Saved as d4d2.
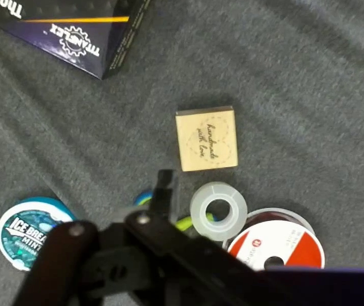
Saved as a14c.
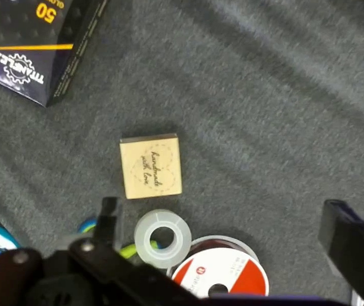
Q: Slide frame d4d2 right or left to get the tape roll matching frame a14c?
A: Left
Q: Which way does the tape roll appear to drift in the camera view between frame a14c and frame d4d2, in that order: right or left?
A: Right
